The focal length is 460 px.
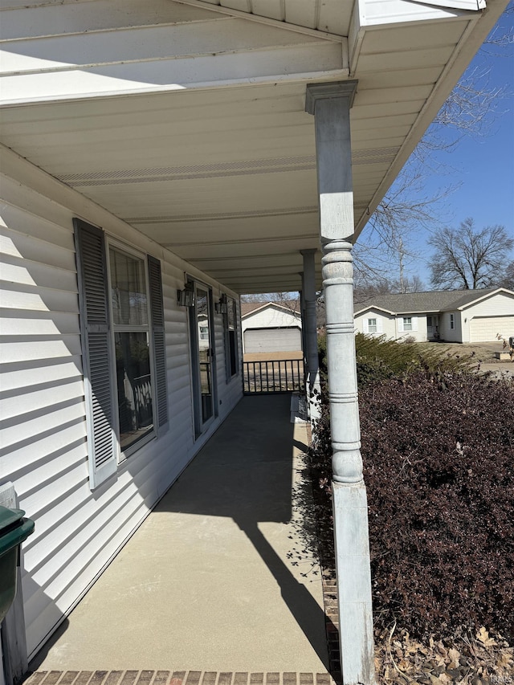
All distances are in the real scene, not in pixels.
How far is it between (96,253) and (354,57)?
2.24m

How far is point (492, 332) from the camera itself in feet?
93.9

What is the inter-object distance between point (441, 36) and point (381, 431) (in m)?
2.23

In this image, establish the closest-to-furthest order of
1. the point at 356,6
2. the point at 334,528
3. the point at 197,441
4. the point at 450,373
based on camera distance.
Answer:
the point at 356,6 → the point at 334,528 → the point at 450,373 → the point at 197,441

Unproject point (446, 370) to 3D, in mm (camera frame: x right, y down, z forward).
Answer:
(2391, 354, 5836)

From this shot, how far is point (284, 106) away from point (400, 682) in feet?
8.71

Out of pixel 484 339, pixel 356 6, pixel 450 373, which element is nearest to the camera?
pixel 356 6

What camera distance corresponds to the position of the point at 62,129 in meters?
2.23

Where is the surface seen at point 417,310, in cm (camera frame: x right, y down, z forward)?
(1107, -222, 3203)

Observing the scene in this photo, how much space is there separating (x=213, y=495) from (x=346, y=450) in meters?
2.81

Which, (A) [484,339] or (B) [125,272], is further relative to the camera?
(A) [484,339]

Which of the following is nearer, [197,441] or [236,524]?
[236,524]

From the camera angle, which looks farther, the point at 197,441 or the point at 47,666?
the point at 197,441

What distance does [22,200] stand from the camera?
2.51m

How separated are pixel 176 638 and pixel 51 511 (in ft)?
3.14

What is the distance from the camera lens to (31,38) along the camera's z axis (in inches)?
77.1

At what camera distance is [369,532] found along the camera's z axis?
2373 millimetres

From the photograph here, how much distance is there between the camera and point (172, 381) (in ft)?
17.0

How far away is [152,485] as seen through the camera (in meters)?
4.31

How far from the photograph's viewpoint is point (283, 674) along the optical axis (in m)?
2.14

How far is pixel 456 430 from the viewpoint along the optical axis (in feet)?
9.86

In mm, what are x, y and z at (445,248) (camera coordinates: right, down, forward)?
(17820, -8891, 43875)

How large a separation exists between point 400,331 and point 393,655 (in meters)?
31.4
